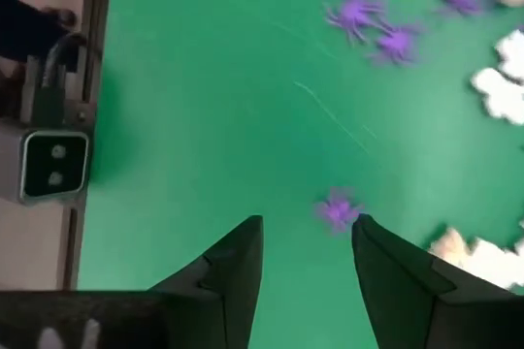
- aligned with the lone purple spider at (338, 208) within 2 centimeters? (yes/no)
- No
- Determine the axial distance between the fingertips and the lone purple spider at (338, 208).
- About 8.3 centimeters
